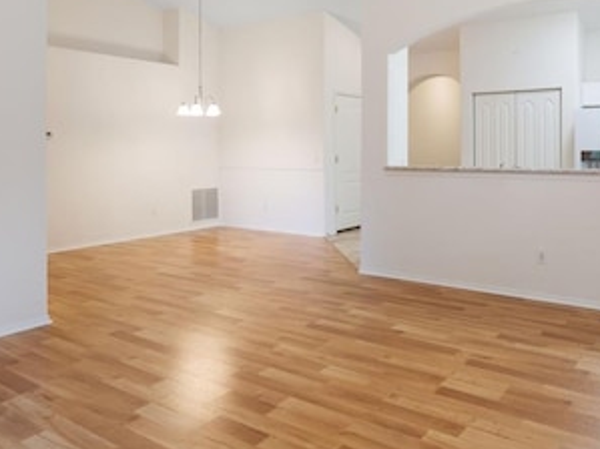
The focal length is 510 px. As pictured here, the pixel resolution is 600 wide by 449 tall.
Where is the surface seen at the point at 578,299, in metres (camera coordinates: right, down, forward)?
(2.17, 0.59, 3.71)

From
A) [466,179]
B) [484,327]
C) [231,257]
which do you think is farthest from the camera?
[231,257]

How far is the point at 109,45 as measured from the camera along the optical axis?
23.3ft

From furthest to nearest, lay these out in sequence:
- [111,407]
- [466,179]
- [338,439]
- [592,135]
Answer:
1. [592,135]
2. [466,179]
3. [111,407]
4. [338,439]

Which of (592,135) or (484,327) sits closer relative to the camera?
(484,327)

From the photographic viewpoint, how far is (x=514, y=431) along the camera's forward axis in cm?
225

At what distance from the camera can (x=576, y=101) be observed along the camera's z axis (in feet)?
17.2

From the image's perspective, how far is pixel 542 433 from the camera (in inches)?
87.0

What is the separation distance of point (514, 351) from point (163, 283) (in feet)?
10.6

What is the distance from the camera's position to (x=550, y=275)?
3844mm

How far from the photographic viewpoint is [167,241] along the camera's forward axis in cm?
723

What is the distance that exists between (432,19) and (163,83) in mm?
4494

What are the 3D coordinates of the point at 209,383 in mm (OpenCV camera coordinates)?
(-425, 811, 3000)

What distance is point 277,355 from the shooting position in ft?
10.8

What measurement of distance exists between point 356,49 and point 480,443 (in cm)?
627

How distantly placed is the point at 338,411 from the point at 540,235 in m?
2.29

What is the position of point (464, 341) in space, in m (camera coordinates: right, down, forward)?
(1.08, 0.74, 3.25)

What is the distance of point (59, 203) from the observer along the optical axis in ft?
22.2

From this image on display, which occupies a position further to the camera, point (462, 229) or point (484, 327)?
point (462, 229)

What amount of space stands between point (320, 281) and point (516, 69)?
135 inches

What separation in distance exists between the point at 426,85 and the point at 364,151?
383 cm

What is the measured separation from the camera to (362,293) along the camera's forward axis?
4.43 meters

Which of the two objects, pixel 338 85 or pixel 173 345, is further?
pixel 338 85
